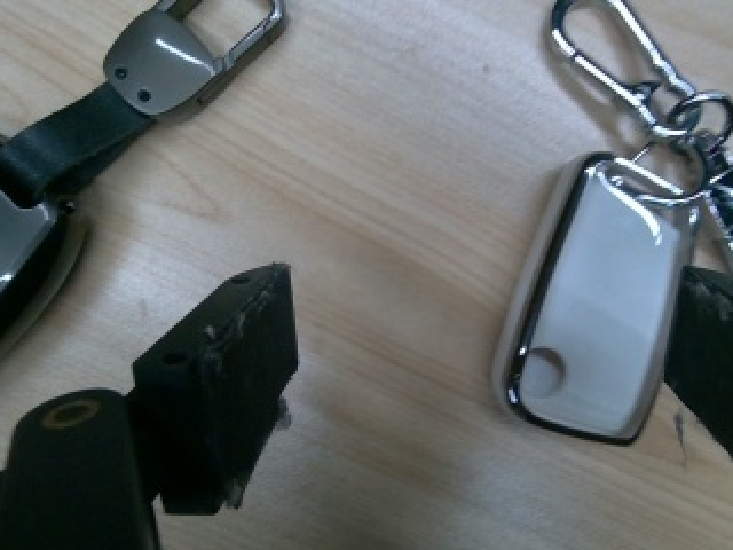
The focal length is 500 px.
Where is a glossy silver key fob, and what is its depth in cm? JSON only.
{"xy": [587, 326], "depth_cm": 11.9}
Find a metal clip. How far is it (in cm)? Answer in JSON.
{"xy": [168, 74], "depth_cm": 11.1}
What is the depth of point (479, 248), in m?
0.13
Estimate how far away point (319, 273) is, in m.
0.12
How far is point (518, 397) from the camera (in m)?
0.12
